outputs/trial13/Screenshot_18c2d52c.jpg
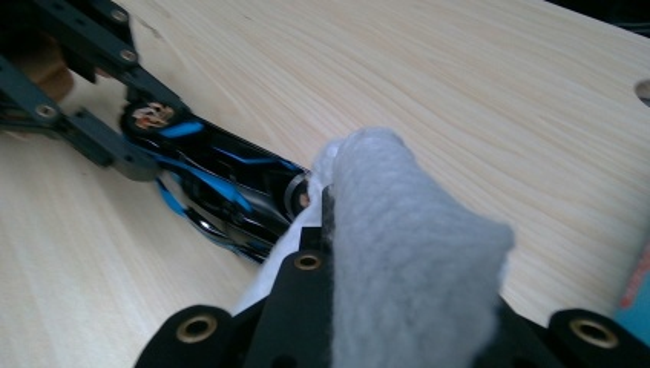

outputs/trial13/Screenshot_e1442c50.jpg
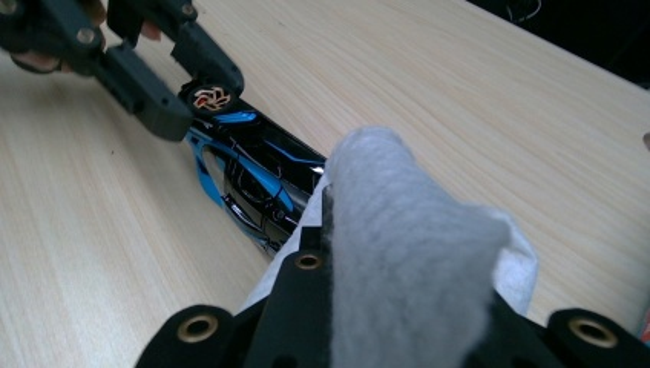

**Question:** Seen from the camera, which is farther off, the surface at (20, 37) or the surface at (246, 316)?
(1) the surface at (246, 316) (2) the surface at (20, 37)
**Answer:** 2

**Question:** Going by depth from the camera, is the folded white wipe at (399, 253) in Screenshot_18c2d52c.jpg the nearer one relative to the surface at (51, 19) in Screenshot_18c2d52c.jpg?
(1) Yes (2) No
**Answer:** 1

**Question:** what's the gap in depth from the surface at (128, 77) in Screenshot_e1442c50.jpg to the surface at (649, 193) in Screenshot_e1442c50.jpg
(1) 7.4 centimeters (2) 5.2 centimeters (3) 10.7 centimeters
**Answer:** 3

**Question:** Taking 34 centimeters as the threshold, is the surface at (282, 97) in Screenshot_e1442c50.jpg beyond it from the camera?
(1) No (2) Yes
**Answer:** 1

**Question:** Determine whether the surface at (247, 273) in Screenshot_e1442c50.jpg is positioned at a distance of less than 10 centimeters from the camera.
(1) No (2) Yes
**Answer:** 1

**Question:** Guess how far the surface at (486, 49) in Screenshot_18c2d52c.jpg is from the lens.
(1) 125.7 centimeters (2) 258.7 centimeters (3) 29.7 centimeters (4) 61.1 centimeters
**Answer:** 3

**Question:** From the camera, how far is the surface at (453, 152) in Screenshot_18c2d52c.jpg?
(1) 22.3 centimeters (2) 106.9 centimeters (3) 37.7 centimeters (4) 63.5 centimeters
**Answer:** 1

